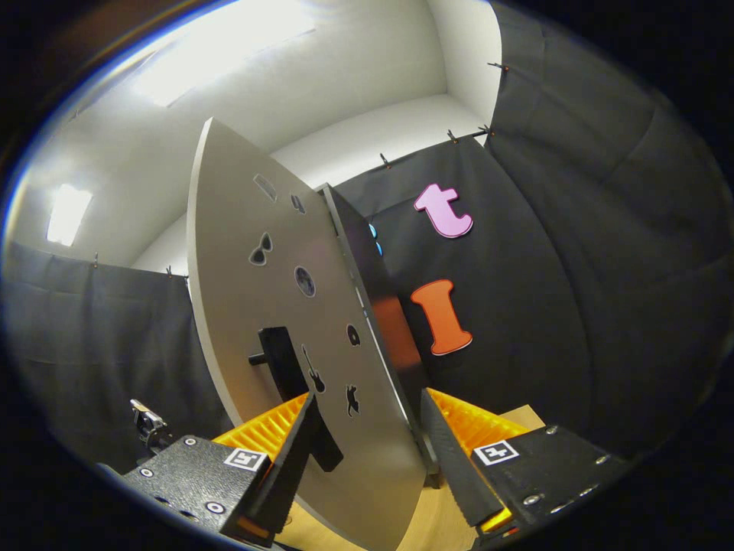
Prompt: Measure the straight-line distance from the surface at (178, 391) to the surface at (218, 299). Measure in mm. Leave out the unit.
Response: 1137

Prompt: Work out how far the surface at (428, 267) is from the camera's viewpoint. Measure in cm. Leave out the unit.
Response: 89.9

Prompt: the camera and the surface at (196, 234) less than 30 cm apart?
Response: yes

